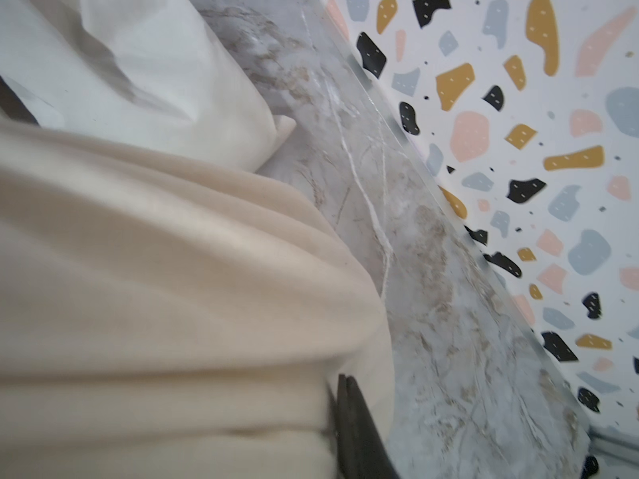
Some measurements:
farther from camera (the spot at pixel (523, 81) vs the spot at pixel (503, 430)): spot at pixel (503, 430)
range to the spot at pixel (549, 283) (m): 0.355
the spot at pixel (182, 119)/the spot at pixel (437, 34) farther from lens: spot at pixel (437, 34)
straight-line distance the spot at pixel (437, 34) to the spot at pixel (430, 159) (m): 0.145
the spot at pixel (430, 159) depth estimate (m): 0.393
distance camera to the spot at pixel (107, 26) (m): 0.176
